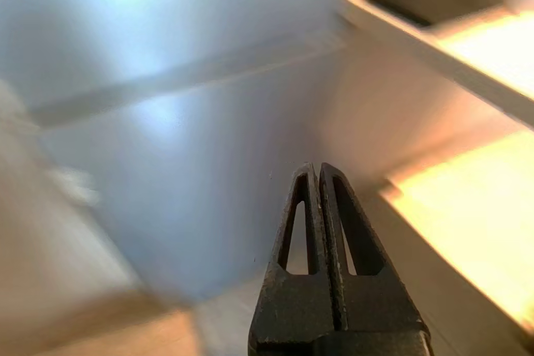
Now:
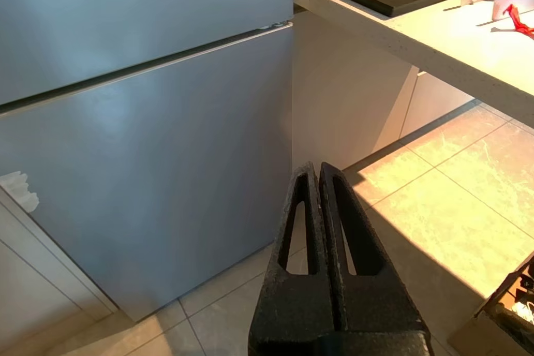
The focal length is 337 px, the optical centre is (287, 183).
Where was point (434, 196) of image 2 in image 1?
[468, 207]
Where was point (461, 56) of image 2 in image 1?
[503, 76]
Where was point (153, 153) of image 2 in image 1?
[196, 157]
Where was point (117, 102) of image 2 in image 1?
[167, 110]
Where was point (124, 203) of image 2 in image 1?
[167, 202]
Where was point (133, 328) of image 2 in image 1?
[167, 318]
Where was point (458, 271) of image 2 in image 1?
[489, 286]
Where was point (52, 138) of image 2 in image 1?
[108, 142]
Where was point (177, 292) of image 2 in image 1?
[209, 287]
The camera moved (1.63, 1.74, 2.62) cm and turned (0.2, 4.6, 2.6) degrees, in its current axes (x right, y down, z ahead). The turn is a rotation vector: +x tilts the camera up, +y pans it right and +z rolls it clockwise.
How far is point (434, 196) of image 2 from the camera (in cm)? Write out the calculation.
In image 1: (468, 207)
Lens distortion: small
Corrected for the turn = (468, 207) rotated by (-0.2, -4.6, -2.6) degrees = (435, 200)
Shift in y = 200 - 196 = 4 px, too small to triangulate
Depth ≈ 138.2 cm
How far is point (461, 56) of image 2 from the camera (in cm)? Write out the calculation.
In image 1: (503, 76)
Lens distortion: small
Corrected for the turn = (503, 76) rotated by (-0.2, -4.6, -2.6) degrees = (462, 73)
Shift in y = 73 - 56 = 17 px
Pixels from centre = 73 - 183 = -110 px
Depth = (focal length · move down - pixels from centre · move ahead) / shift = (337 · 1.74 - (-110) · 2.62) / 17 = (586.38 - (-288.2)) / 17 = 874.58 / 17 = 51.4 cm
